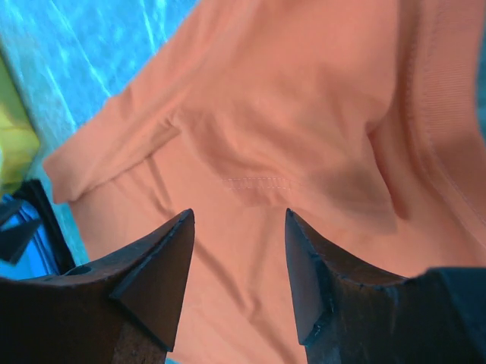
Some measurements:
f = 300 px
<question>How far does the hand have to reach forward to get level with the orange cloth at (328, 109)? Reply in plain English.</question>
<answer>66 millimetres from the fingertips.</answer>
<question>Does reaching the orange cloth mean moving the hand left or right? Reply in plain English.</question>
<answer>For the orange cloth, it's right.</answer>
